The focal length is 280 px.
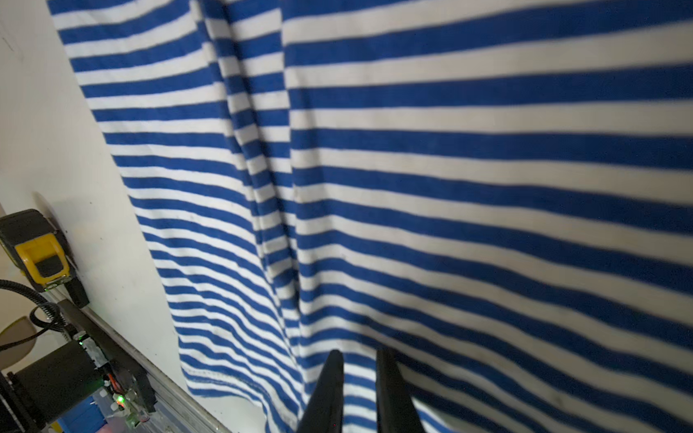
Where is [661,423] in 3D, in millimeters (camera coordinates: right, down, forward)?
(72, 44, 62)

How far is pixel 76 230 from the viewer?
26.4 centimetres

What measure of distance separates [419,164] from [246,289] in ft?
0.329

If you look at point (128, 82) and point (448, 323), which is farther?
point (128, 82)

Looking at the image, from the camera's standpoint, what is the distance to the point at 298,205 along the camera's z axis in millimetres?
88

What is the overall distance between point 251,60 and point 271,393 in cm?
15.2

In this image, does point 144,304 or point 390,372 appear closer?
point 390,372

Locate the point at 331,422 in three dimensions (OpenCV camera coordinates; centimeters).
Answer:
(-0.3, 4.6, 6.7)

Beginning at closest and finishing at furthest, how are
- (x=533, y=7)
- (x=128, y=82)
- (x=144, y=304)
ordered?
1. (x=533, y=7)
2. (x=128, y=82)
3. (x=144, y=304)

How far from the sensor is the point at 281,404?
0.153 m

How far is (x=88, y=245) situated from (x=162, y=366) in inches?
5.04

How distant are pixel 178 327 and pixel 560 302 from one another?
20.5 centimetres

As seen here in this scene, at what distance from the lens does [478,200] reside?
63 mm

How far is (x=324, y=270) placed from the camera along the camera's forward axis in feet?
0.319

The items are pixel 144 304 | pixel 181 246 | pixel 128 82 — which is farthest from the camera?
pixel 144 304

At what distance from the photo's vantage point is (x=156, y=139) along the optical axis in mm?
118

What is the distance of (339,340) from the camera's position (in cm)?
10.8

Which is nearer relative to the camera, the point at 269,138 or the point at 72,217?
the point at 269,138

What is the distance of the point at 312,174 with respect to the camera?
0.081 metres

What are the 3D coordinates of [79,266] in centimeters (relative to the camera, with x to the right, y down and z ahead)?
(-29.1, 5.0, 30.9)

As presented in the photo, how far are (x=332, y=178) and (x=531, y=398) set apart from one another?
0.265 ft

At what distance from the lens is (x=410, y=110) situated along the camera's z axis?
0.061 metres

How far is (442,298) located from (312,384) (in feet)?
0.244
